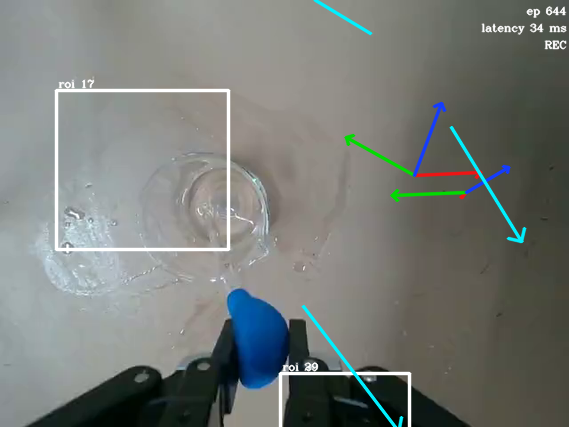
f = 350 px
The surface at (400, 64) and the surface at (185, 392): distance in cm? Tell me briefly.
I'd say 36.2 centimeters.
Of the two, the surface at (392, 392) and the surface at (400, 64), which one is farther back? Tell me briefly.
Looks like the surface at (400, 64).
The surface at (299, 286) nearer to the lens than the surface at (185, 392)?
No
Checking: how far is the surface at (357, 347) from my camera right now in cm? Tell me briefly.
Around 38.3 centimeters.
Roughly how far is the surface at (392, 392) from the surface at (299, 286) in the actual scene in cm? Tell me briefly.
Approximately 28.1 centimeters.
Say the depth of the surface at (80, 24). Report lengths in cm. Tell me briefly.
Depth: 33.6 centimeters.
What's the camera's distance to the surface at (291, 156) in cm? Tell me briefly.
Estimated at 35.8 centimeters.
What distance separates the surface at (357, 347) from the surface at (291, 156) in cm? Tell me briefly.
Straight line: 22.2 centimeters.
